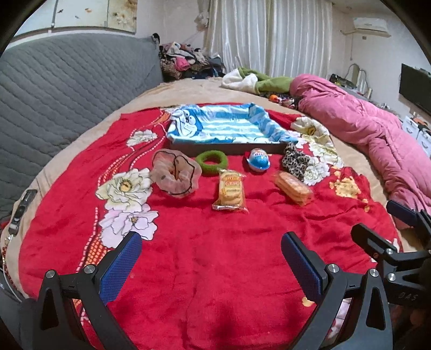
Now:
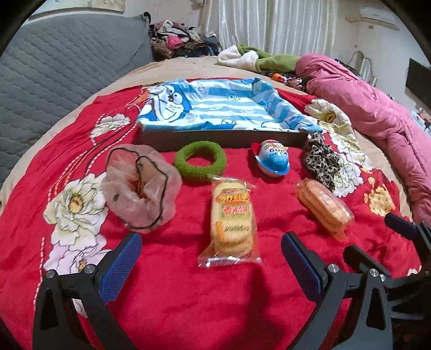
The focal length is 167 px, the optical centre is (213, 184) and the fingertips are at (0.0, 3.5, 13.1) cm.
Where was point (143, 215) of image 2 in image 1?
[179, 187]
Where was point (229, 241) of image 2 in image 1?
[228, 196]
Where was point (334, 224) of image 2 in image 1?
[297, 196]
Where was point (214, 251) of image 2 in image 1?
[221, 202]
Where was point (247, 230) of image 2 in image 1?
[238, 191]
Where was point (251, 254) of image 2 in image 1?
[241, 206]
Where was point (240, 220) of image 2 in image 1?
[234, 187]
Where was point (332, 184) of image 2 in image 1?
[301, 175]
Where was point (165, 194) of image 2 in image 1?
[193, 176]
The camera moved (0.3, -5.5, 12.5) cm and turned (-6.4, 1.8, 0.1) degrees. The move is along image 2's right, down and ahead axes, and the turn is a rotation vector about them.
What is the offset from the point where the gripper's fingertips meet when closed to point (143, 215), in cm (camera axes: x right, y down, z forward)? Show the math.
In image 1: (179, 187)
Lens distortion: small
Corrected for the turn = (179, 187) rotated by (6.4, -1.8, -0.1) degrees = (173, 168)
Disparity in y = 168 - 215 = -47 px
Pixels from centre = 168 - 184 = -16 px
Depth = (focal length * move down - pixels from centre * move ahead) / disparity = (167 * (-5.5) - (-16) * 12.5) / (-47) = (-918.5 - (-200)) / (-47) = -718.5 / (-47) = 15.3 cm
Right of the camera ≈ -6.9 cm
Down from the camera ≈ 3.1 cm
Offset = (right, down, depth) - fingertips = (-6.9, 3.1, 15.3) - (0.0, 3.5, 13.1) = (-6.9, -0.4, 2.2) cm
Is that point where the fingertips would close? no
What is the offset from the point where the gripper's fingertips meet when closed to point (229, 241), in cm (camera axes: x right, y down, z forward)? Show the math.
In image 1: (228, 196)
Lens distortion: small
Corrected for the turn = (228, 196) rotated by (6.4, -1.8, -0.1) degrees = (223, 177)
Disparity in y = 177 - 241 = -64 px
Pixels from centre = 177 - 184 = -7 px
Depth = (focal length * move down - pixels from centre * move ahead) / disparity = (167 * (-5.5) - (-7) * 12.5) / (-64) = (-918.5 - (-87.5)) / (-64) = -831 / (-64) = 13.0 cm
Right of the camera ≈ 1.3 cm
Down from the camera ≈ 4.6 cm
Offset = (right, down, depth) - fingertips = (1.3, 4.6, 13.0) - (0.0, 3.5, 13.1) = (1.3, 1.1, -0.1) cm
Is that point where the fingertips would close? maybe
